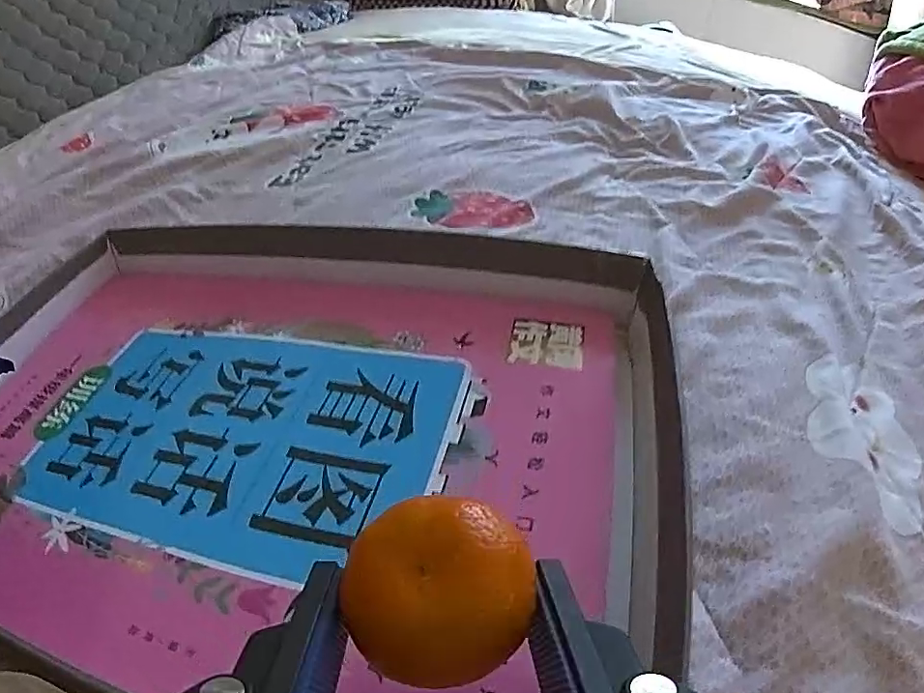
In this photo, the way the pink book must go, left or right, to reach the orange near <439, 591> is right.
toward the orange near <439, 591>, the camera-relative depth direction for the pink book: closer
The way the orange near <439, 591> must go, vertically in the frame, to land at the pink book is up.
